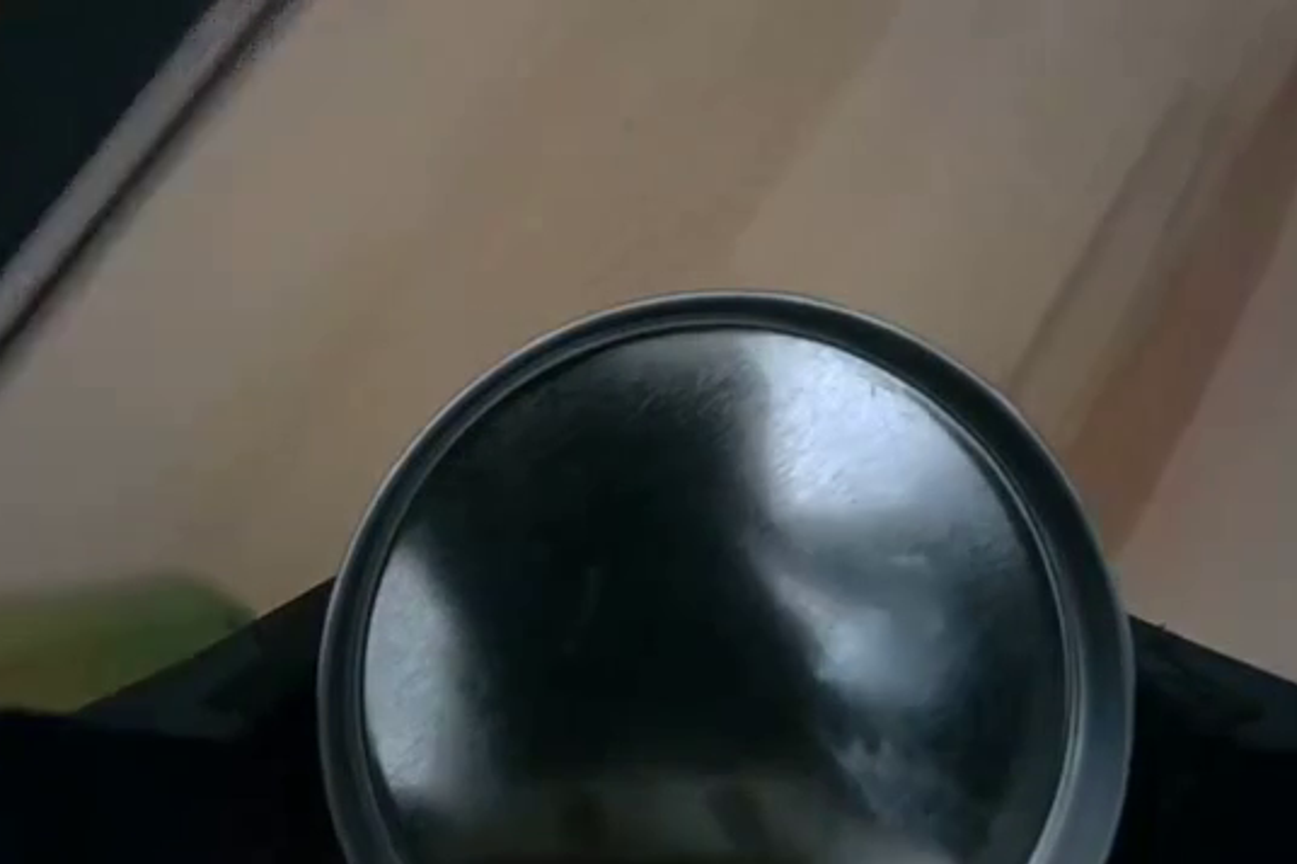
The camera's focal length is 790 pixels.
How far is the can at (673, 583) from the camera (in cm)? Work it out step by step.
True size ≈ 8.1 cm
Opposite edges: (337, 583), (1109, 583)
Apparent size = 1109 − 337 = 772 px
Distance from the camera = focal length × true size ÷ apparent size = 790 × 8.1 ÷ 772 = 8.3 cm
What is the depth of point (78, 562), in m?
0.175
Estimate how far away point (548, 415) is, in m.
0.089
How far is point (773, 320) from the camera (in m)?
0.088
